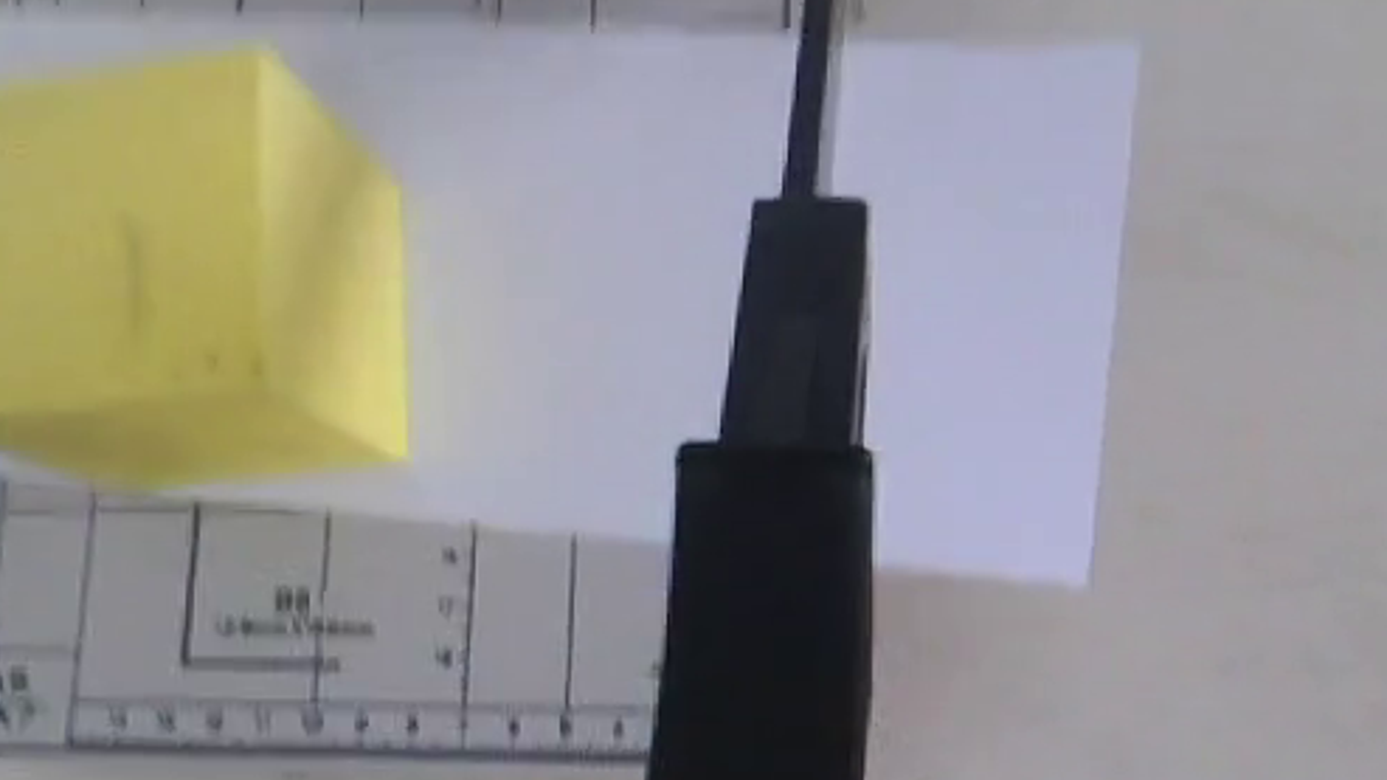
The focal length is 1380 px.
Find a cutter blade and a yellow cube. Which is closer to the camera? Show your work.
Cutter blade: at (758, 640), depth ≈ 10.3 cm
Yellow cube: at (161, 274), depth ≈ 21.1 cm
Compare the depths: 10.3 < 21.1
Closer to the camera: cutter blade
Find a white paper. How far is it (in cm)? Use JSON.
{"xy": [592, 243], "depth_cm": 26.4}
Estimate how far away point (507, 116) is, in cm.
27.2
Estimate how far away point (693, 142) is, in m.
0.264
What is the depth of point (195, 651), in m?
0.267
